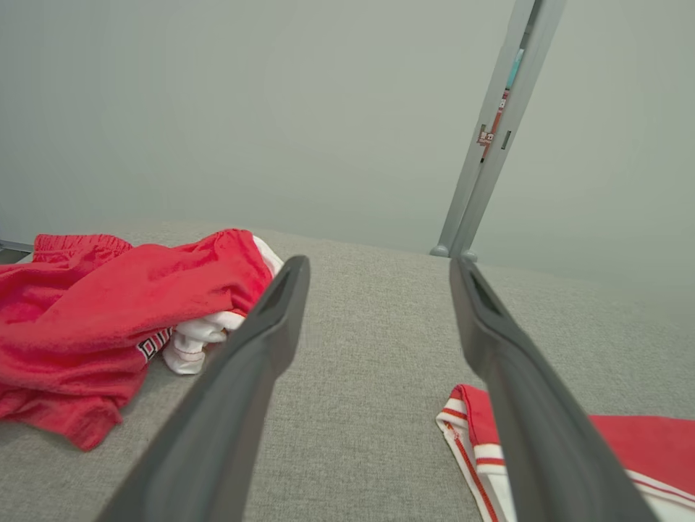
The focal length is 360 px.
### I'd like the distance from the camera to the surface at x=183, y=241.
387 mm

### Compute the norm of the vector from the surface at x=661, y=414 to the surface at x=646, y=436.
48 mm

### What depth would a depth sensor at the camera report for the surface at x=302, y=82?
598 mm

### Could you work out the distance between the surface at x=110, y=471 and the surface at x=183, y=241?
245 mm

### Estimate the true distance between the surface at x=302, y=82 and the surface at x=35, y=488.
598 mm

### Which sits in front relative to the camera, the surface at x=646, y=436 or the surface at x=110, y=471?
the surface at x=110, y=471

